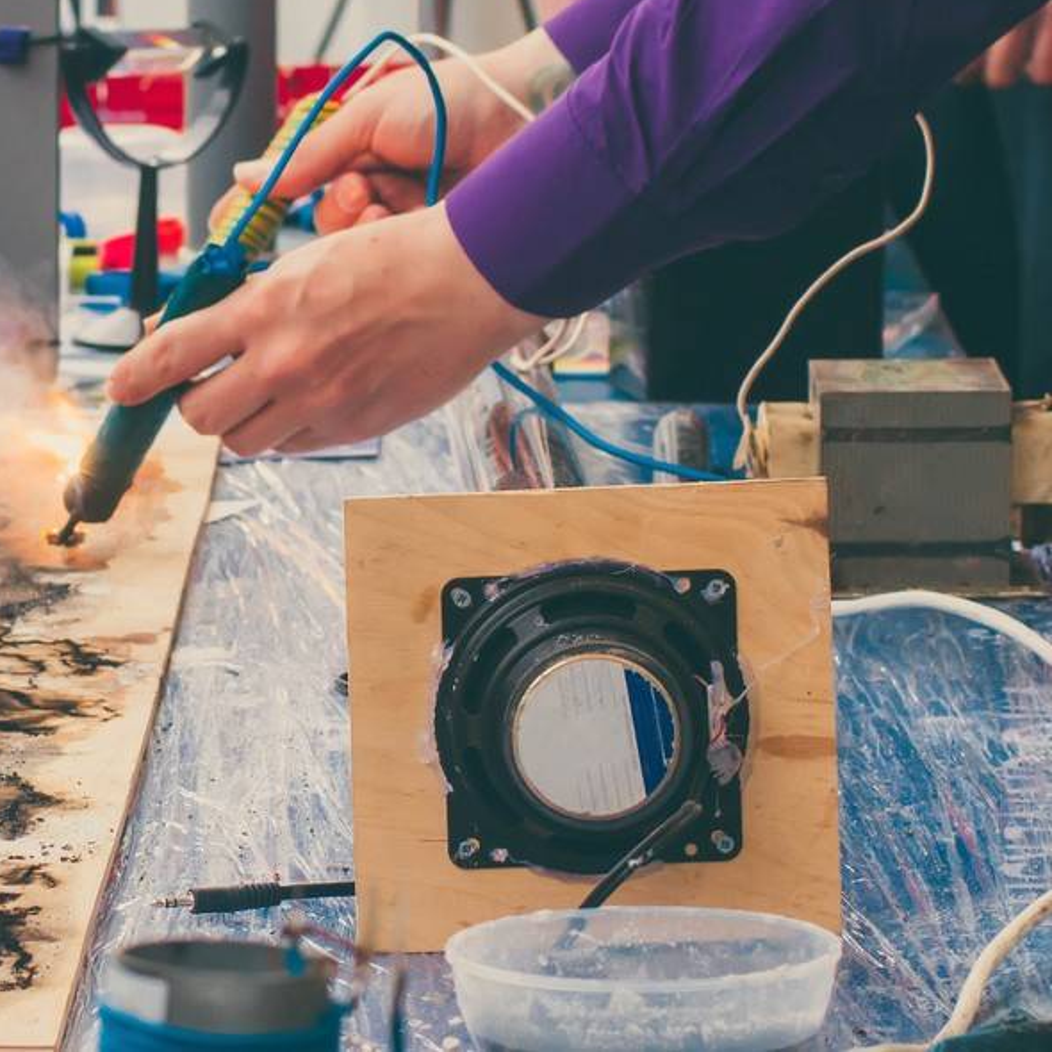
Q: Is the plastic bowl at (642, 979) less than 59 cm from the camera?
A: no
